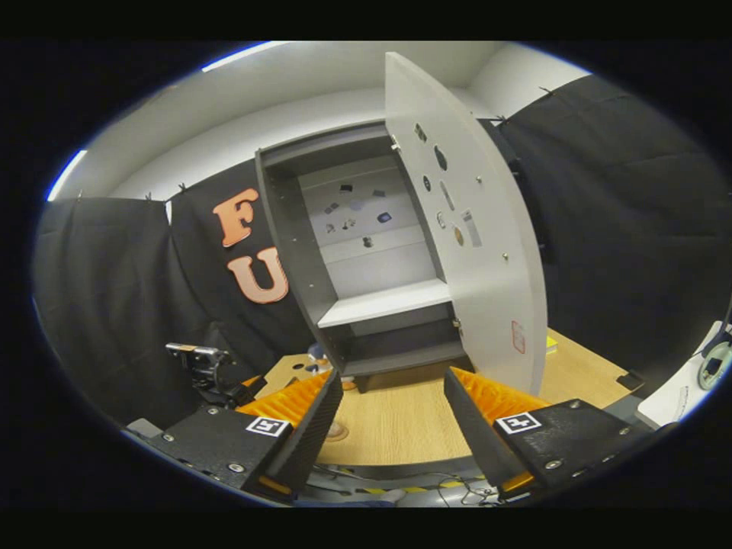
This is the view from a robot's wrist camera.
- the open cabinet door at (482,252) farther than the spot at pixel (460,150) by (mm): 60
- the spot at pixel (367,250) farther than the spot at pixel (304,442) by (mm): 838
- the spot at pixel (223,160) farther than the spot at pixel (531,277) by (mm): 1169
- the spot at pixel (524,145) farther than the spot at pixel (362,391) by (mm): 248
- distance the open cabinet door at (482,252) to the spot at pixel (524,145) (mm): 1267
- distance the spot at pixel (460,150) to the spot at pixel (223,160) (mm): 1780
